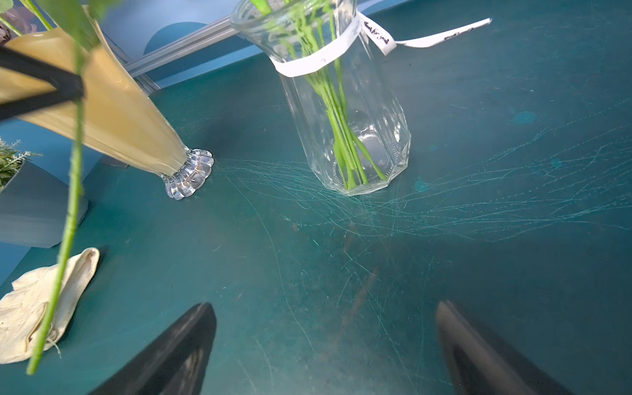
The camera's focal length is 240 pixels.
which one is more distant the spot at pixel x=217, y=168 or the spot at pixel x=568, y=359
the spot at pixel x=217, y=168
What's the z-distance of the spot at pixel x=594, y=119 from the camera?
20.2 cm
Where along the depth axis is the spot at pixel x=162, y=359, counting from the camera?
7.1 cm
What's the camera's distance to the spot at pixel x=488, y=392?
8.0 cm
